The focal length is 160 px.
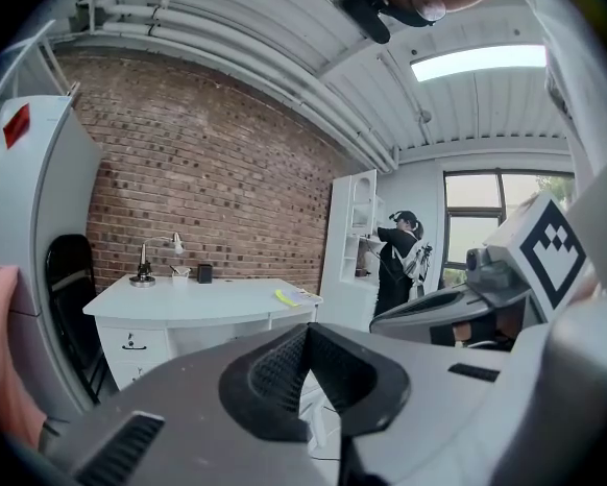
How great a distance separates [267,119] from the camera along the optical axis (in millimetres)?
1232

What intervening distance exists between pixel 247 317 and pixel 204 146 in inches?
47.05

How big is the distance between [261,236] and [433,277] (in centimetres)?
241.1

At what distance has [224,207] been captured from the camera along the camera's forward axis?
1.101m

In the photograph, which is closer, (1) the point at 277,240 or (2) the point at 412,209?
(1) the point at 277,240

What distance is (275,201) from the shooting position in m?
1.376

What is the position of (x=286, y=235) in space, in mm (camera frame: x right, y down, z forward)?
(-162, -74, 1476)

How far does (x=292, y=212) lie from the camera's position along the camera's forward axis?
1502 millimetres

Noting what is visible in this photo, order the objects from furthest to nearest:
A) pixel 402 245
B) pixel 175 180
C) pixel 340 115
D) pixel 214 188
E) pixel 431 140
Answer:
pixel 431 140 > pixel 340 115 > pixel 402 245 > pixel 214 188 > pixel 175 180

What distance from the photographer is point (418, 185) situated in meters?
2.090

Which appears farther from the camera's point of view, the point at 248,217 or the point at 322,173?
the point at 322,173

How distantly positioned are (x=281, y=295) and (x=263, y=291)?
0.178 meters

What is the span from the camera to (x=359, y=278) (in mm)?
1774

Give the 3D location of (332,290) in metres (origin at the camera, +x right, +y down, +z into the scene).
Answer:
(0.303, 0.505, 1.618)

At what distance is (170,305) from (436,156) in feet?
10.891

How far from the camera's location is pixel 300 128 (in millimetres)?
1486

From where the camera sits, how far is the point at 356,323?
1.363m

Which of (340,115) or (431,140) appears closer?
(340,115)

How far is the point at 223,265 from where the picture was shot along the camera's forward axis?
1.123 metres

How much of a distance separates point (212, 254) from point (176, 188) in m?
0.535

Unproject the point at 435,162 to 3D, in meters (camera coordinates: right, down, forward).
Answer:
(2.079, -1.272, 1.879)

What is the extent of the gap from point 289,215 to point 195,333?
1.236m

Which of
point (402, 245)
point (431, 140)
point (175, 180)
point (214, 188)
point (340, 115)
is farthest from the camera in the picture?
point (431, 140)
